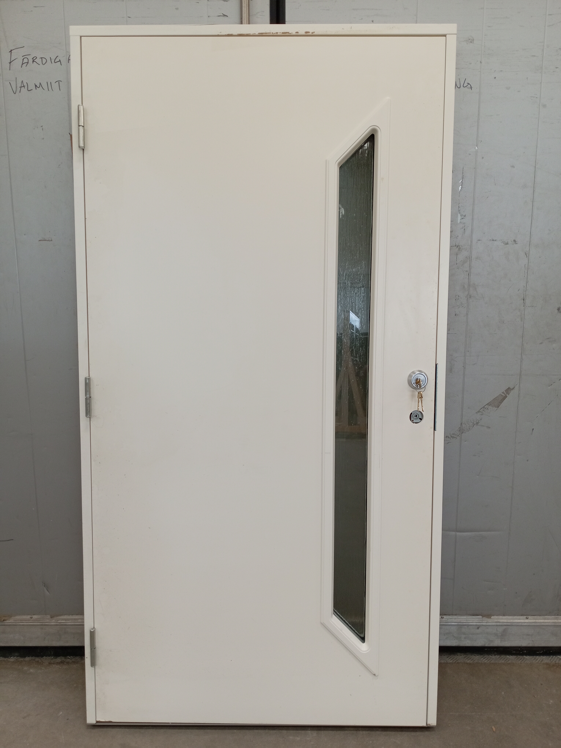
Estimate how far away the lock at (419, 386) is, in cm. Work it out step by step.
Edge pixels: (417, 370), (417, 423)
Actual size ≈ 15.2 cm
Size in the image = 423 - 370 = 53 px
Focal length ≈ 580 px
Depth = focal length · actual size / size in the image = 580 · 15.2 / 53 = 166.3 cm
